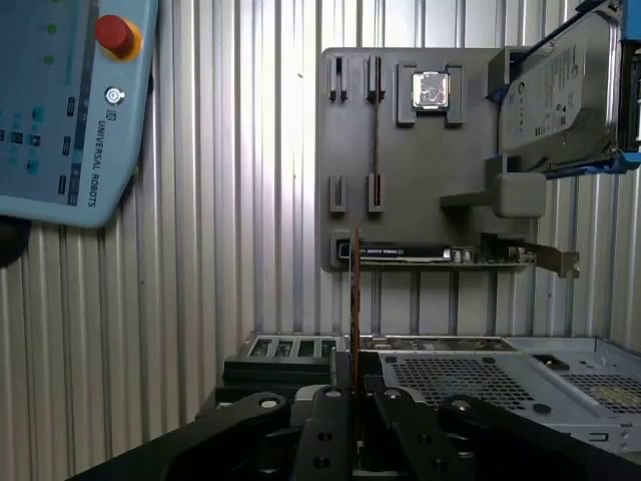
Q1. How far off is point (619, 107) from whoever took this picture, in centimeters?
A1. 23.6

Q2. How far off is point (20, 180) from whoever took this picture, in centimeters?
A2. 36.4

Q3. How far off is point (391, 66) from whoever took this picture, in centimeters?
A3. 37.5

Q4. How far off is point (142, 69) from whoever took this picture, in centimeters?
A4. 35.6

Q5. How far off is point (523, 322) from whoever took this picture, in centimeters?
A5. 40.1

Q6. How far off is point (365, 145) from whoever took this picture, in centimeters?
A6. 38.4

